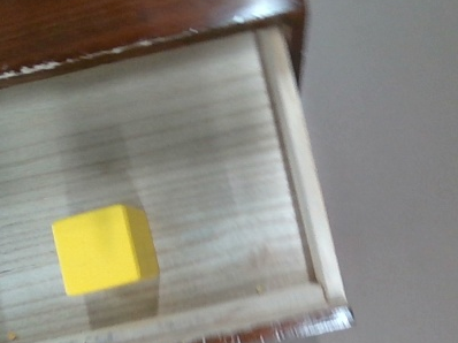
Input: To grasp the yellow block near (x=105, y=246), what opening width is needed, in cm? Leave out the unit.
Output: 6.1
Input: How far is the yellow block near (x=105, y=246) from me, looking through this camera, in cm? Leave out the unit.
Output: 27.3
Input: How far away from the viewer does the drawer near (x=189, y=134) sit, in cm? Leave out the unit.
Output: 32.1
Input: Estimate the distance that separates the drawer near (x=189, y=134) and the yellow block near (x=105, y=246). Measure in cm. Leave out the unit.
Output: 10.4
